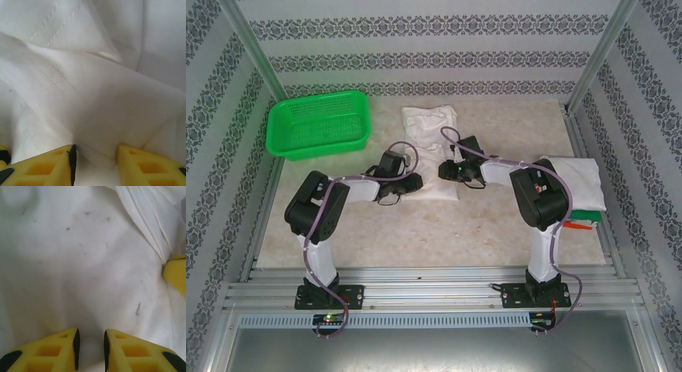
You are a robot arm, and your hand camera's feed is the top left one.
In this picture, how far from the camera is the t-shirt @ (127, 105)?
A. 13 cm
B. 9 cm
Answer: B
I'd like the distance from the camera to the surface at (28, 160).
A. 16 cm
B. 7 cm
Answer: B
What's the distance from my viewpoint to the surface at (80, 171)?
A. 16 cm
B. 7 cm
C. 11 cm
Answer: C
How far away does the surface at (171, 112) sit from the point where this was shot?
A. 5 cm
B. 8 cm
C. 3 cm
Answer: B
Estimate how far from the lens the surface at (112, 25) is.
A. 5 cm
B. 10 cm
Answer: B
